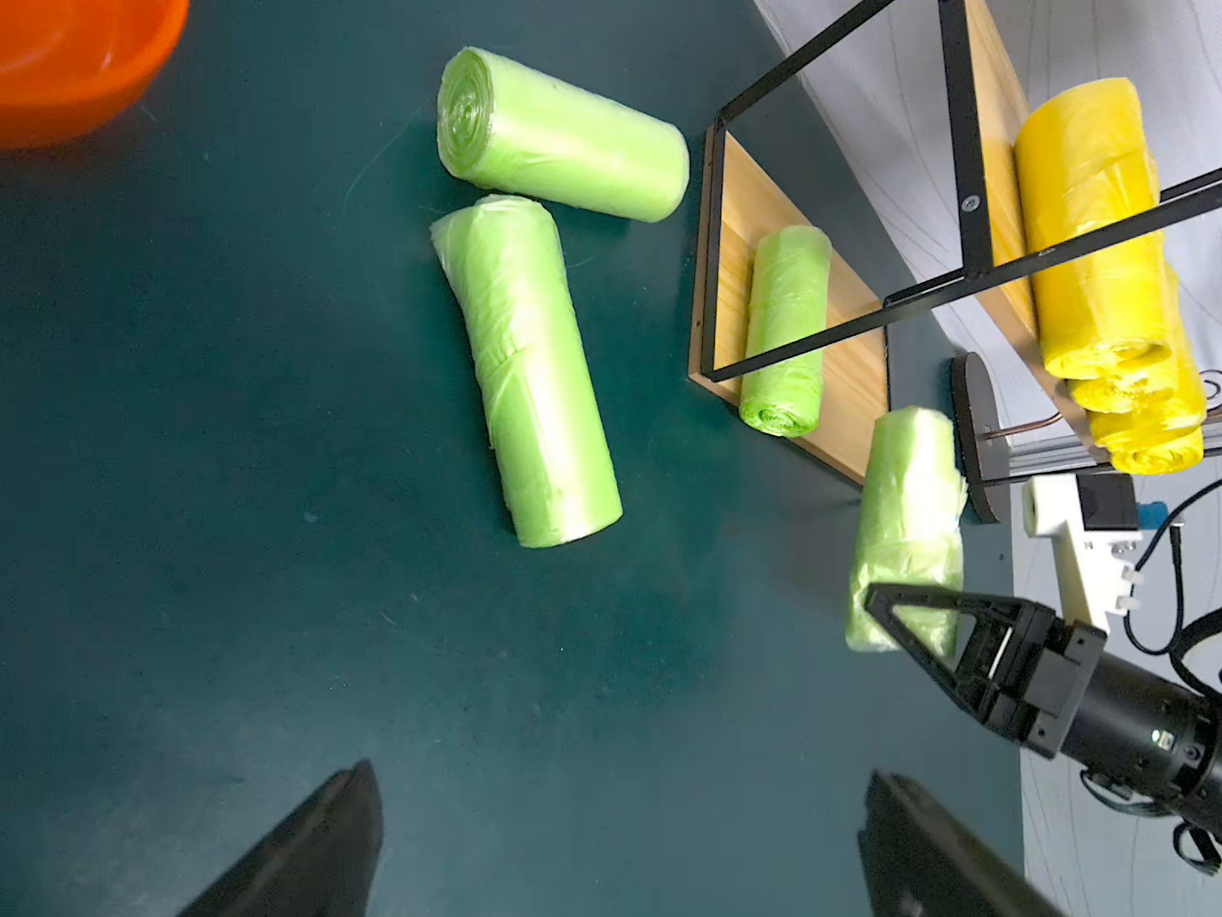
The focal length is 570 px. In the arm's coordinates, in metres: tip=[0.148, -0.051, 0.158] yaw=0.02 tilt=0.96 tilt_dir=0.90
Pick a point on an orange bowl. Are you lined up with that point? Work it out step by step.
Orange bowl: at (59, 44)
Where the gripper would land if it went straight down: (344, 707)
Error right in the picture ~ -0.101 m
Error up in the picture ~ 0.185 m
Picture right, in the arm's axes = (cos(yaw), sin(yaw)) = (cos(0.02), sin(0.02)) = (1.000, 0.020)
Picture up, in the arm's axes = (-sin(yaw), cos(yaw)) = (-0.020, 1.000)
Move = error right * picture right + error up * picture up = -0.101 * (1.000, 0.020) + 0.185 * (-0.020, 1.000) = (-0.105, 0.183) m
New position = tip + move = (0.148, -0.051) + (-0.105, 0.183) = (0.043, 0.132) m
Length of the move = sqrt((-0.105)**2 + 0.183**2) = 0.211 m
Lined up (within 0.02 m)? 0.211 >= 0.02, so no
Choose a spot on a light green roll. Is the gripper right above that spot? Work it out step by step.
Light green roll: at (780, 396)
Where the gripper would land if it went straight down: (344, 707)
Error right in the picture ~ 0.230 m
Error up in the picture ~ 0.156 m
Picture right, in the arm's axes = (cos(yaw), sin(yaw)) = (cos(0.02), sin(0.02)) = (1.000, 0.020)
Picture up, in the arm's axes = (-sin(yaw), cos(yaw)) = (-0.020, 1.000)
Move = error right * picture right + error up * picture up = 0.230 * (1.000, 0.020) + 0.156 * (-0.020, 1.000) = (0.227, 0.161) m
New position = tip + move = (0.148, -0.051) + (0.227, 0.161) = (0.375, 0.110) m
Length of the move = sqrt(0.227**2 + 0.161**2) = 0.278 m
Lined up (within 0.02 m)? 0.278 >= 0.02, so no
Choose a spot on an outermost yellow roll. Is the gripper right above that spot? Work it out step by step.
Outermost yellow roll: at (1088, 173)
Where the gripper would land if it went straight down: (344, 707)
Error right in the picture ~ 0.256 m
Error up in the picture ~ 0.224 m
Picture right, in the arm's axes = (cos(yaw), sin(yaw)) = (cos(0.02), sin(0.02)) = (1.000, 0.020)
Picture up, in the arm's axes = (-sin(yaw), cos(yaw)) = (-0.020, 1.000)
Move = error right * picture right + error up * picture up = 0.256 * (1.000, 0.020) + 0.224 * (-0.020, 1.000) = (0.252, 0.229) m
New position = tip + move = (0.148, -0.051) + (0.252, 0.229) = (0.400, 0.178) m
Length of the move = sqrt(0.252**2 + 0.229**2) = 0.341 m
Lined up (within 0.02 m)? 0.341 >= 0.02, so no
